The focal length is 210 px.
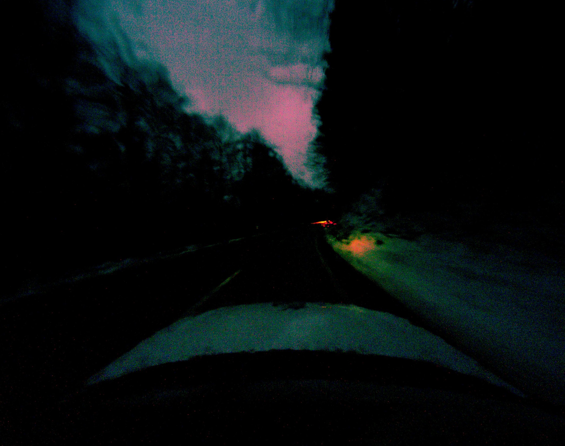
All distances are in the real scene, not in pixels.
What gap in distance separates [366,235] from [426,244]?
2.82m

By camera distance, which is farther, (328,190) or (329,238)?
(328,190)

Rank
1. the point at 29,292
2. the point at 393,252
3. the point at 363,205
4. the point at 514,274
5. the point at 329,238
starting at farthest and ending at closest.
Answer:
the point at 329,238 → the point at 363,205 → the point at 393,252 → the point at 29,292 → the point at 514,274

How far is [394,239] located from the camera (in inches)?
371

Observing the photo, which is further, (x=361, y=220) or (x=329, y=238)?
(x=329, y=238)

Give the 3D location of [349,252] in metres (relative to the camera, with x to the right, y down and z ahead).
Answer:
(2.83, 1.37, 9.55)

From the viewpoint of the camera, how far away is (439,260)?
5.89 metres

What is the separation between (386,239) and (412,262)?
3488 mm

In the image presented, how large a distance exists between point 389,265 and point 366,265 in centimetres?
65

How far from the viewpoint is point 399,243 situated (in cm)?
898

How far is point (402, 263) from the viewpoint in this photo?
21.2 feet

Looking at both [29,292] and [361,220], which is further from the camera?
[361,220]

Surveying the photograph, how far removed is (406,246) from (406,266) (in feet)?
8.61

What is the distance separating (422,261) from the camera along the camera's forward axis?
6234 mm

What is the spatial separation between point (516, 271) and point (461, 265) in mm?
1048

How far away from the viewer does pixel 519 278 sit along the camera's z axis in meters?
3.85

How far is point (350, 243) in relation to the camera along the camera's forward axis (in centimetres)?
1051

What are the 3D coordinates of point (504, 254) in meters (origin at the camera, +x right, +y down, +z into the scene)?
(5.13, 0.77, 4.98)

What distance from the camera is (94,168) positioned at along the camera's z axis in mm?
11866

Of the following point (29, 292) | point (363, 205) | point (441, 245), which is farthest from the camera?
point (363, 205)

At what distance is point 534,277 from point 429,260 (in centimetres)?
241

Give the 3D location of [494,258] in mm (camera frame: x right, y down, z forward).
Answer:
(4886, 857, 4972)

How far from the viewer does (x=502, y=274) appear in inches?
164
